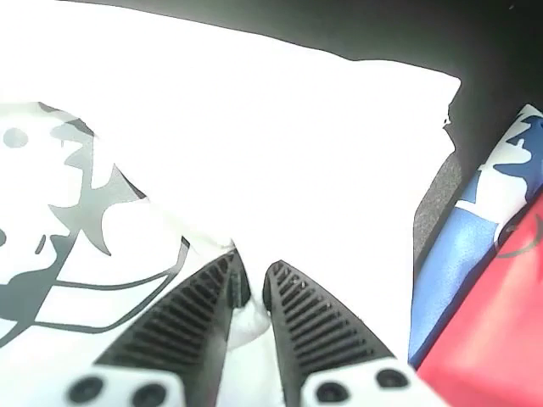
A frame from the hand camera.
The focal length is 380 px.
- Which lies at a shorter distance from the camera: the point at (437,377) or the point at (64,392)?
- the point at (64,392)
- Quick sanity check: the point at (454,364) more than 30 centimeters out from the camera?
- no
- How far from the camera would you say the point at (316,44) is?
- about 19.3 centimeters
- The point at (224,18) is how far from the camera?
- about 18.8 centimeters
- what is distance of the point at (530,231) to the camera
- about 17.4 centimeters
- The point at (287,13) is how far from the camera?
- about 19.1 centimeters
